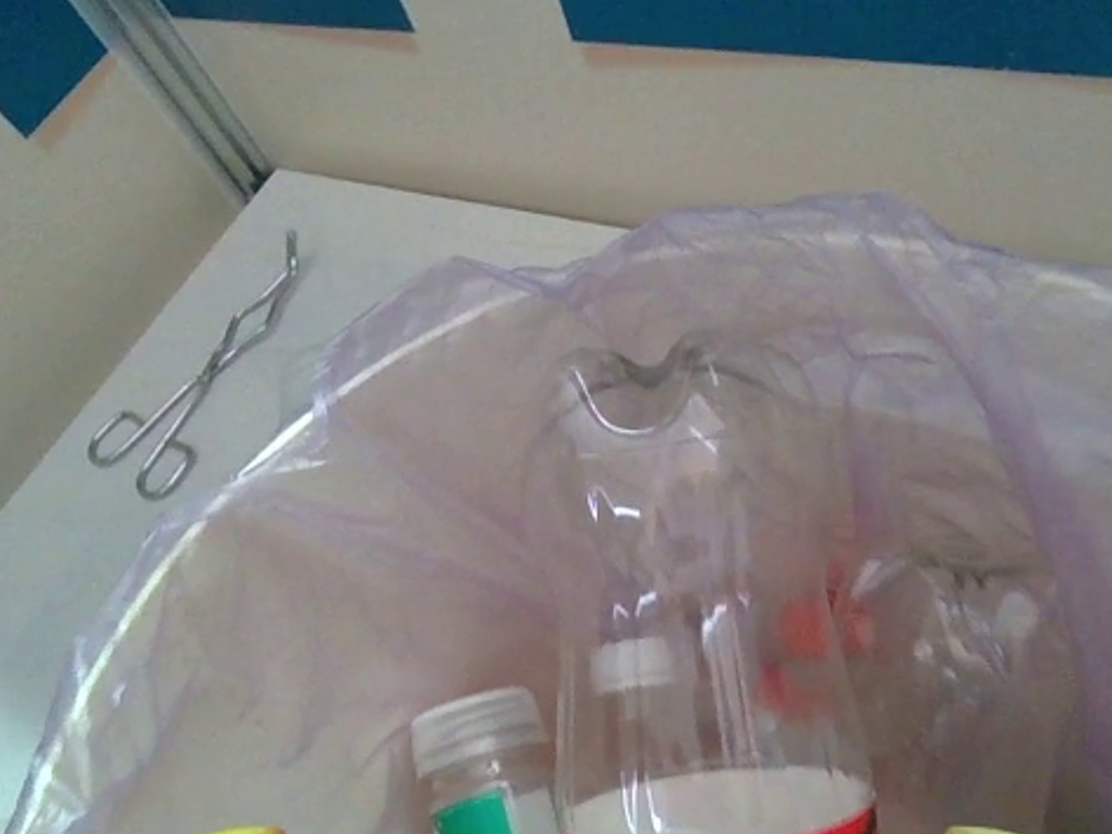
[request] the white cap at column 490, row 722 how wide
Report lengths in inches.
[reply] 0.7 in
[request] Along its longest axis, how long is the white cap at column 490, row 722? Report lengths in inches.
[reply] 1.5 in
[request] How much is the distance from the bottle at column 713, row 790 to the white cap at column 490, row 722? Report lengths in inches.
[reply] 4.2 in
